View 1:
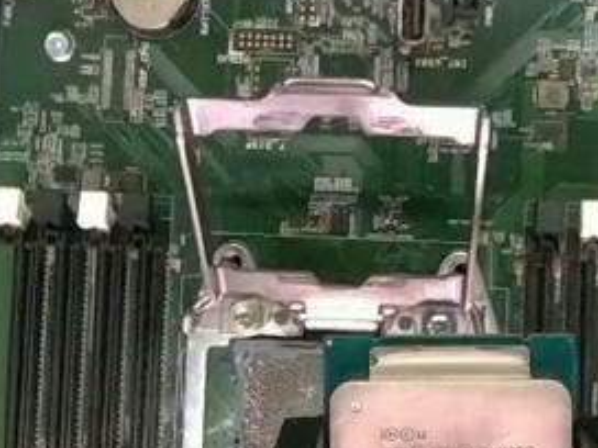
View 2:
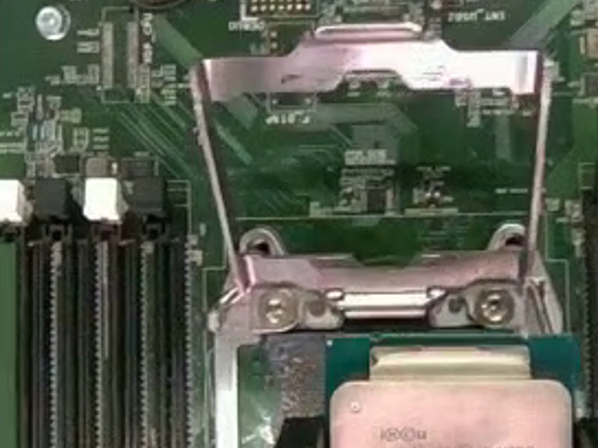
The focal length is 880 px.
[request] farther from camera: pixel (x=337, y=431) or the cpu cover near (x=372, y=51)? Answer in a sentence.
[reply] That's the cpu cover near (x=372, y=51).
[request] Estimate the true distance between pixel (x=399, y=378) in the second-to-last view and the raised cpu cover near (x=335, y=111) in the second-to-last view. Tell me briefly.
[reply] Just about 77 mm.
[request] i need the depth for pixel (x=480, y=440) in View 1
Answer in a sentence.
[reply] Pixel (x=480, y=440) in View 1 sits about 156 mm away.
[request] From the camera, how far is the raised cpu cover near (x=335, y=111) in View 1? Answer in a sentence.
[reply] It's roughly 213 mm from the lens.
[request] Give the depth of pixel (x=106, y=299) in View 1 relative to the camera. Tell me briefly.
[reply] Roughly 223 mm.
